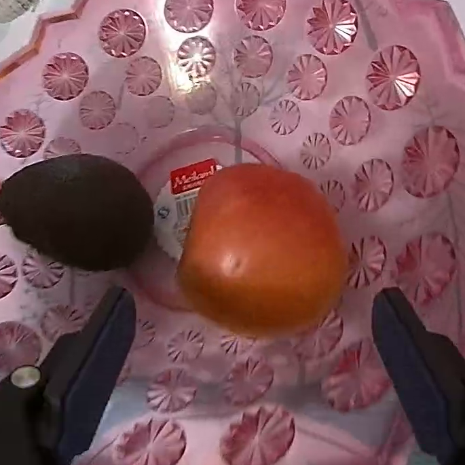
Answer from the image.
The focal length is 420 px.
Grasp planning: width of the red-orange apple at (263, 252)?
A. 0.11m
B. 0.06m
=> B.
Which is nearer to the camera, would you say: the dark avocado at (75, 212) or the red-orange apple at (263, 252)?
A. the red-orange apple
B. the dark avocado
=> A.
